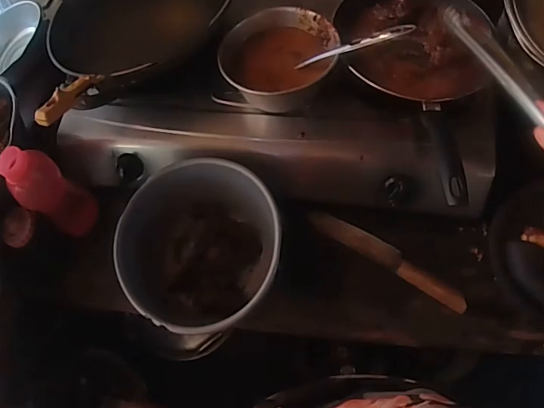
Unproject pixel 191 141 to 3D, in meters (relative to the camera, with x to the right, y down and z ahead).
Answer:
(-0.126, -0.097, 0.706)

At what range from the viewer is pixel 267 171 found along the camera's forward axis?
708 mm

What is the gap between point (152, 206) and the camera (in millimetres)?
685

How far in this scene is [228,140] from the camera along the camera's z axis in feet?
2.32

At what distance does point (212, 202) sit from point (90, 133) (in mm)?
236

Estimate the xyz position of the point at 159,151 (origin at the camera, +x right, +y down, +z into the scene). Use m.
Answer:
(-0.176, -0.083, 0.705)

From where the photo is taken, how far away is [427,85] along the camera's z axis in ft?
2.06

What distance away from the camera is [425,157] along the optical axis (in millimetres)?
645

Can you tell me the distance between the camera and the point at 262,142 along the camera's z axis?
69.8cm

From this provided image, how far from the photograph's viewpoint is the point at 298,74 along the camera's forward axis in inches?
25.61

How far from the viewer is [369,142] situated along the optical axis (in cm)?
66.5

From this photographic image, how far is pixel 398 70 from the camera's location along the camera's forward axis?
2.141 feet

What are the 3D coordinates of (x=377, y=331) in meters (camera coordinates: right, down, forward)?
(0.153, 0.187, 0.652)
